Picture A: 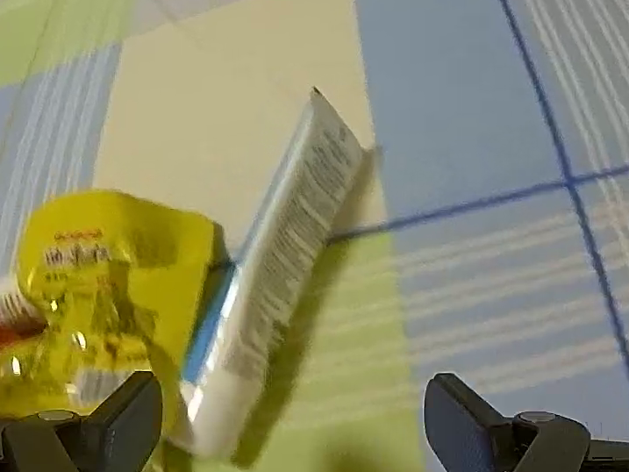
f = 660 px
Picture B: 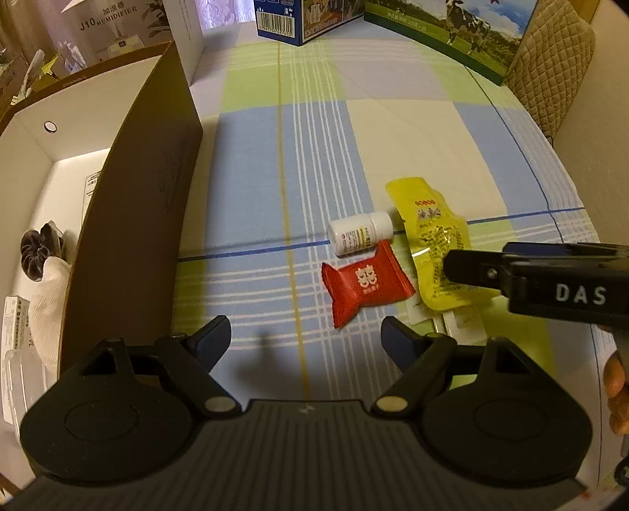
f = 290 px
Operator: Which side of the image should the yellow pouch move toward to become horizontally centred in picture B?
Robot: left
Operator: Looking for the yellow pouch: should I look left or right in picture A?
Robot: left
